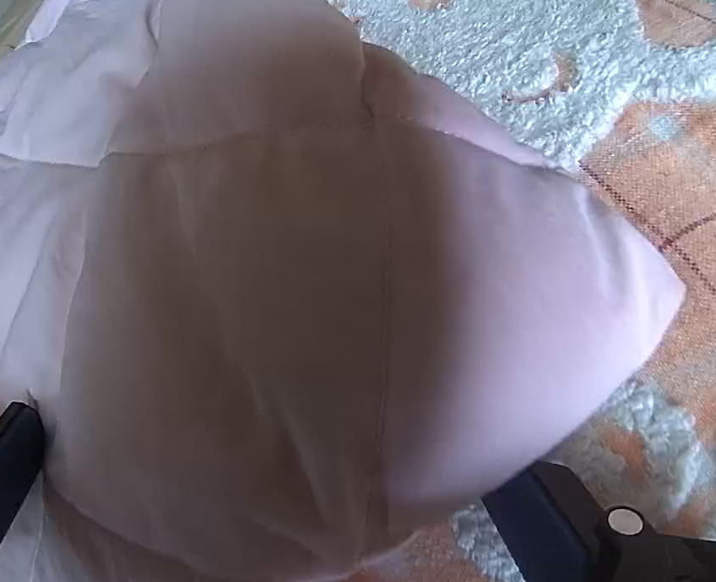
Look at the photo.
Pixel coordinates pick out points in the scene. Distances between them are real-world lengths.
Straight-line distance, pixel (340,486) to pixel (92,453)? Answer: approx. 0.048 metres
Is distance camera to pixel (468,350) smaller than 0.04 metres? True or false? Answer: false
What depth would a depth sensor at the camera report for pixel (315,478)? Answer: approx. 0.079 metres
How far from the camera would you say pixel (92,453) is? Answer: approx. 0.086 metres
